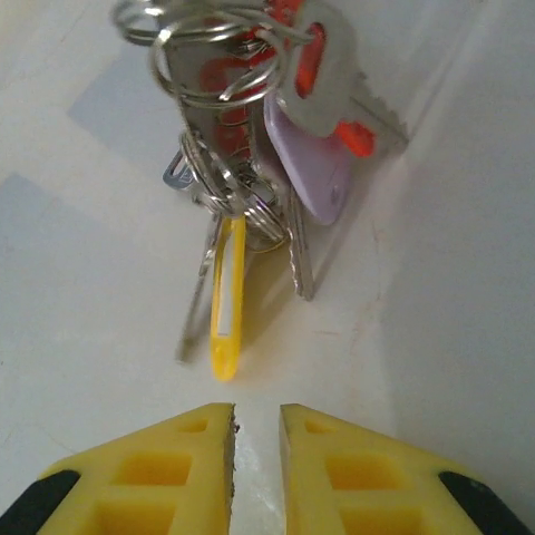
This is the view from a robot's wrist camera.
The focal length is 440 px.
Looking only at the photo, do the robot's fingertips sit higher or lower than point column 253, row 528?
higher
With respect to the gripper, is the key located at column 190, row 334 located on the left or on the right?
left
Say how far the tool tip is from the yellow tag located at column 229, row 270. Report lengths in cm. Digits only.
4.0
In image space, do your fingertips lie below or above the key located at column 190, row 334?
below
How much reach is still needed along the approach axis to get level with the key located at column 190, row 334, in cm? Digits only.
4.5
